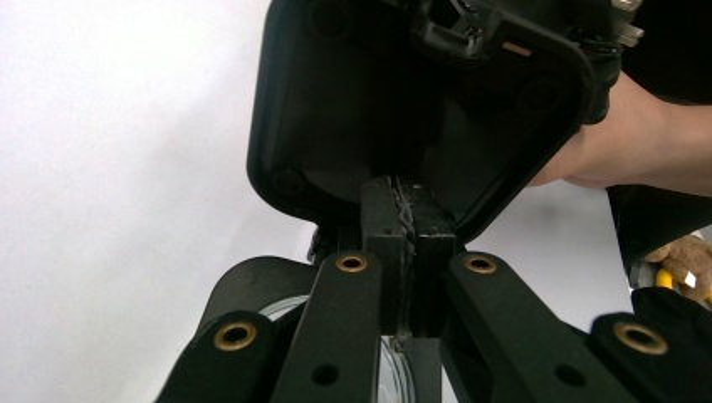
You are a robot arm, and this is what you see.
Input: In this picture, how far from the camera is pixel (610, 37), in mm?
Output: 108 mm.
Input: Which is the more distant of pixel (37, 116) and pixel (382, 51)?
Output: Pixel (37, 116).
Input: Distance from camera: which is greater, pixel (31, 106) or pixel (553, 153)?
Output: Pixel (31, 106).
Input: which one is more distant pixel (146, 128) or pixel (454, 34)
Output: Pixel (146, 128).
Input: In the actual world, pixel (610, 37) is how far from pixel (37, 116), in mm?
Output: 277 mm.
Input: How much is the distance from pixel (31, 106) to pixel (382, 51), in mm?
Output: 235 mm.
